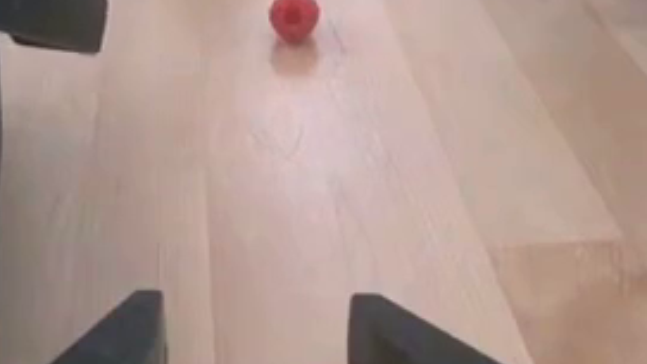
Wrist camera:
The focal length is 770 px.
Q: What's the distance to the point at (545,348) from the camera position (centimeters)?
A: 23.9cm
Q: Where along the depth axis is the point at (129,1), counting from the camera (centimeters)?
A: 40.5cm
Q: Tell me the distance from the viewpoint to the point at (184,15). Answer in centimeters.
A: 39.3cm
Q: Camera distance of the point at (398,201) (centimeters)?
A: 28.8cm
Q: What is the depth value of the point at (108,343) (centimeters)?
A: 8.3cm
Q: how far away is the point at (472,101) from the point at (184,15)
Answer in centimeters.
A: 15.3cm
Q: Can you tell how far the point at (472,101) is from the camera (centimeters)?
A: 33.7cm
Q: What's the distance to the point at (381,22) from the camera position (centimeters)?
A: 38.6cm
